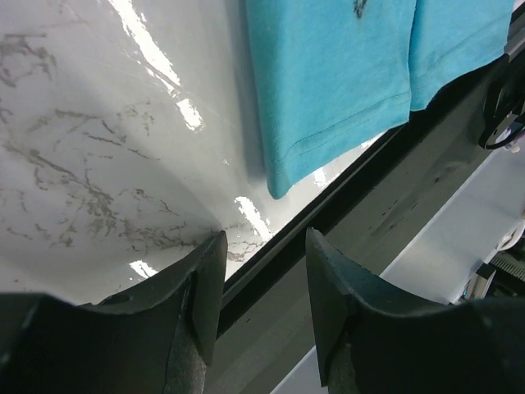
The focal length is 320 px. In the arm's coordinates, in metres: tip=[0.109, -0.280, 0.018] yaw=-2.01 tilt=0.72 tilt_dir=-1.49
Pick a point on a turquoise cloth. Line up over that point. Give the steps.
Turquoise cloth: pixel (336, 82)
Spot straight below the gripper: (246, 224)
Gap right in the picture ~ 0.045 m
Gap up in the picture ~ 0.063 m
Picture right, in the arm's axes = (cos(yaw), sin(yaw)) = (cos(-2.01), sin(-2.01)) = (-0.425, -0.905)
Picture up, in the arm's axes = (-sin(yaw), cos(yaw)) = (0.905, -0.425)
Move = gap right * picture right + gap up * picture up = 0.045 * (-0.425, -0.905) + 0.063 * (0.905, -0.425) = (0.038, -0.068) m
Target = tip + move = (0.109, -0.280) + (0.038, -0.068) = (0.147, -0.348) m
Distance to move = sqrt(0.038**2 + (-0.068)**2) = 0.078 m
Lined up before moving (within 0.02 m)? 0.078 >= 0.02, so no
